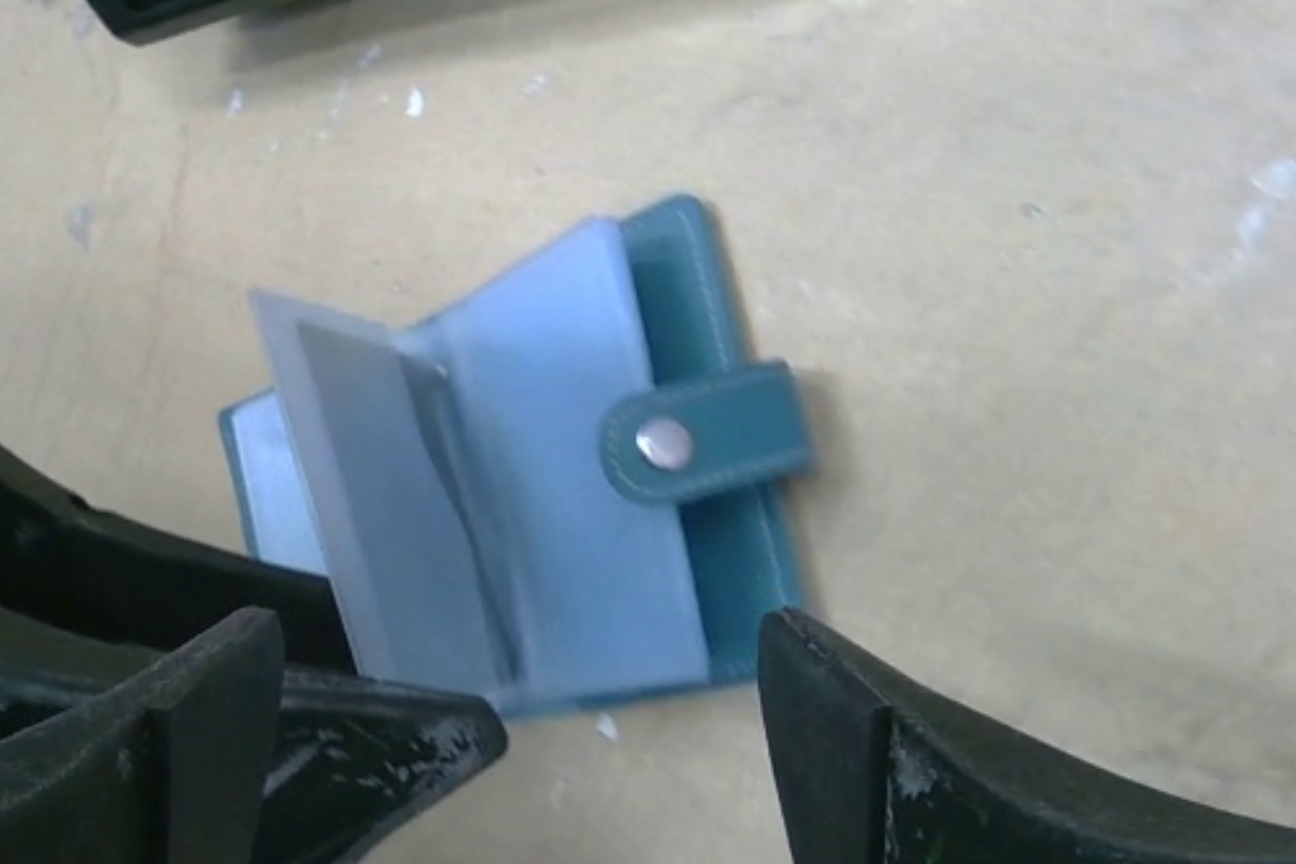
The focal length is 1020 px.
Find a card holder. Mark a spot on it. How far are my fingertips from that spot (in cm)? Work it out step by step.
Where the fingertips would meet: pixel (519, 631), depth ≈ 15.0 cm
Card holder: pixel (523, 482), depth ≈ 23.3 cm
Ahead = object depth - fingertip depth = 23.3 - 15.0 = 8.3 cm
Right of the fingertips ≈ 0.0 cm
Down from the fingertips ≈ -2.5 cm
Distance = sqrt(ahead^2 + right^2 + down^2) = sqrt(8.3^2 + 0.0^2 + (-2.5)^2) = 8.7 cm
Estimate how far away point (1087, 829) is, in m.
0.07
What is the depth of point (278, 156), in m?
0.29
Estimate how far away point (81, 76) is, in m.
0.34
